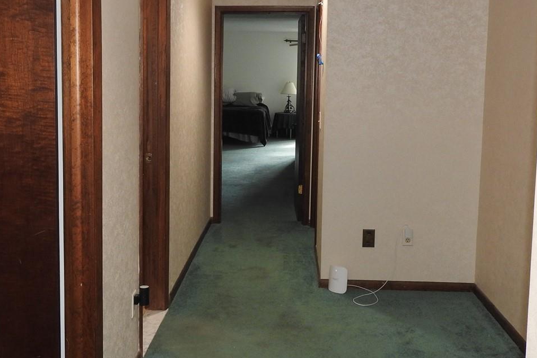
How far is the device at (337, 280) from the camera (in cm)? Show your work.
Edge pixels: (337, 265), (338, 294)
Actual size ≈ 19.2 cm
Size in pixels = √((338 − 337)² + (294 − 265)²) = 29 px
Focal length ≈ 630 px
Distance from the camera = focal length × actual size / size in pixels = 630 × 19.2 / 29 = 417.1 cm
